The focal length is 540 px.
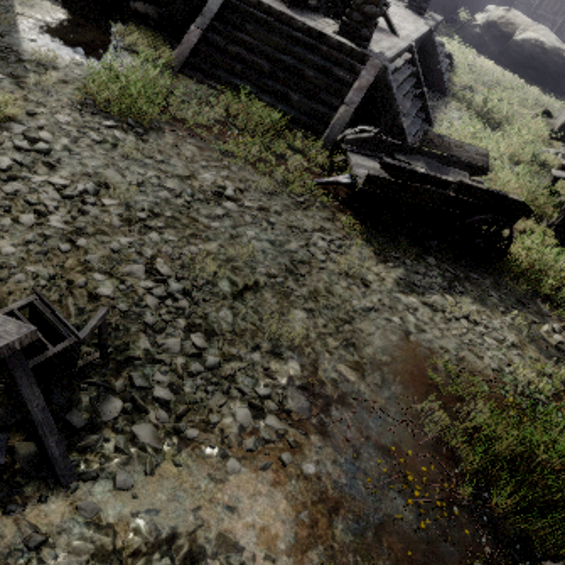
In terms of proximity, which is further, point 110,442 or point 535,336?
point 535,336

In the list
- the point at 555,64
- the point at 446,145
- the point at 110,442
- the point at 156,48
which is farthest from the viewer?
the point at 555,64

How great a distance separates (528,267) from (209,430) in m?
7.28

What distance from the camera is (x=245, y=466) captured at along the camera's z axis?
4.73 meters

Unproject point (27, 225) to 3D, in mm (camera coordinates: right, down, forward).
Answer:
(-2917, -646, 5936)

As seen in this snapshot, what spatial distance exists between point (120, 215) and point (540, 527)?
569 centimetres

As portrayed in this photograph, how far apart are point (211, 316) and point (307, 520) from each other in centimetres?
243

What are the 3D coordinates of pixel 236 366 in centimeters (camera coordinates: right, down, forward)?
(-50, 89, 561)

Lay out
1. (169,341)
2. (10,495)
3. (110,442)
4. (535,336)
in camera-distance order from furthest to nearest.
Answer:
(535,336), (169,341), (110,442), (10,495)

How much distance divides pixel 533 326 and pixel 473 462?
396 cm

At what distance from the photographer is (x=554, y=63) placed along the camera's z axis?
27700 millimetres

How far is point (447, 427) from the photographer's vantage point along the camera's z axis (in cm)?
620

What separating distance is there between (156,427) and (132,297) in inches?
64.6

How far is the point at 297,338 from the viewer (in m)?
6.21

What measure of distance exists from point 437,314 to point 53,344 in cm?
541

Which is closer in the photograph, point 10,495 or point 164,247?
point 10,495

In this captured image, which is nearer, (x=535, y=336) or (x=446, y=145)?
(x=535, y=336)

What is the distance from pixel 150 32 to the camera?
11934mm

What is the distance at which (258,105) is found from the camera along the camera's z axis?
36.8 ft

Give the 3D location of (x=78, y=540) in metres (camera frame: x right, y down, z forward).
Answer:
(-1.47, 1.85, 3.69)

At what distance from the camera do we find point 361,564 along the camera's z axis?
4.47 metres

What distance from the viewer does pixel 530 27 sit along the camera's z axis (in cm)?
2818

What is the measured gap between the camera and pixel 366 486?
16.8 ft
